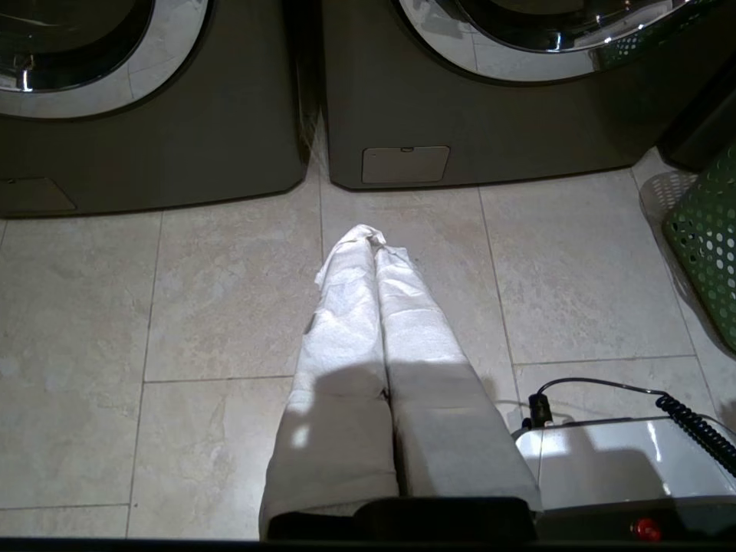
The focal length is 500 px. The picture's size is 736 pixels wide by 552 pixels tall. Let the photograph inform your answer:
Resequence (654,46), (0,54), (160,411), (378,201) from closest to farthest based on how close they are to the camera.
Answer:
(0,54)
(654,46)
(160,411)
(378,201)

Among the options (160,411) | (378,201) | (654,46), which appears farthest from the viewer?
(378,201)

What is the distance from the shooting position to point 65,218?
1.030 metres

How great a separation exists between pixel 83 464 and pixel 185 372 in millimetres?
233

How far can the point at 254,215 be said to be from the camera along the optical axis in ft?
3.454

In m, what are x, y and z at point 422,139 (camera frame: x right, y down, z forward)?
(0.097, -0.252, 0.923)

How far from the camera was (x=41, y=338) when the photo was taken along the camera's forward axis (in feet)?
3.027

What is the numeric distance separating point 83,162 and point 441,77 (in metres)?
0.642

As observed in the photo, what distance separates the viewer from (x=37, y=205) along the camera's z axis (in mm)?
961

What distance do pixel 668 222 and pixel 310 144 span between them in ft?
2.429

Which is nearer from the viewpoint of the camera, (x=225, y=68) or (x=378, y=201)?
(x=225, y=68)

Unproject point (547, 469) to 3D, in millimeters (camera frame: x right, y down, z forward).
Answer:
(217, 236, 620)

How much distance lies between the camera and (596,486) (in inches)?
24.18

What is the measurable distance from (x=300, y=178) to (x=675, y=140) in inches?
31.22

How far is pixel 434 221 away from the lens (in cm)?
105.8

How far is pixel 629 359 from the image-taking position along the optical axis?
94.4 cm

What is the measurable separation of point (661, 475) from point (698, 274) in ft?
1.631

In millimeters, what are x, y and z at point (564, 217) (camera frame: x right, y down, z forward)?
(407, -123, 1071)

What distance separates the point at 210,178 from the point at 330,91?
1.017 feet

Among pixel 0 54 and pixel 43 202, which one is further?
pixel 43 202

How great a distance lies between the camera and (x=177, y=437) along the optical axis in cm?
86.1

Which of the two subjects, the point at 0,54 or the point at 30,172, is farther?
the point at 30,172

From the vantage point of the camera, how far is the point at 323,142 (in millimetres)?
1124
